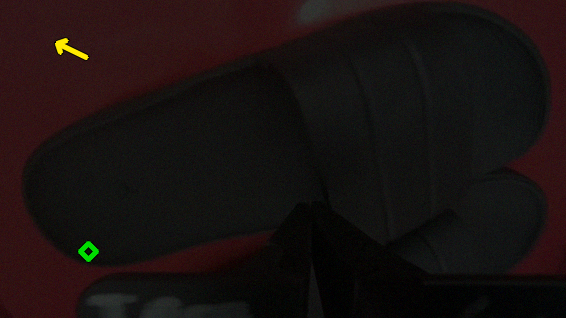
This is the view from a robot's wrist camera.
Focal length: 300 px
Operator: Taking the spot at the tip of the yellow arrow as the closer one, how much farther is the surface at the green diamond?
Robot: About 3.0 cm.
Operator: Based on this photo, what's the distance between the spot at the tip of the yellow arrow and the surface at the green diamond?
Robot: About 11.0 cm.
